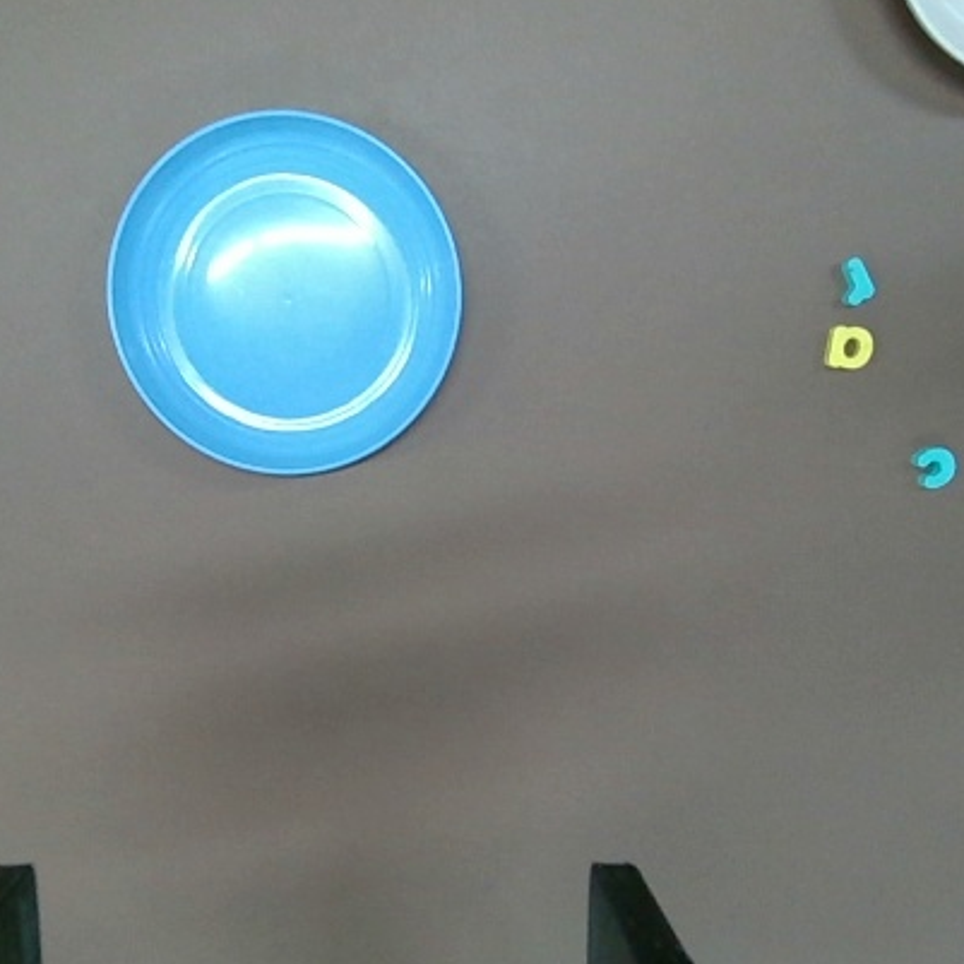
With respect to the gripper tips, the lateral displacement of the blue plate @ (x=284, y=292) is 4.2 cm left.
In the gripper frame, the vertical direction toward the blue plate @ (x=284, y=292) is up.
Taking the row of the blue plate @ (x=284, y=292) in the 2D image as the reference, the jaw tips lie below it.
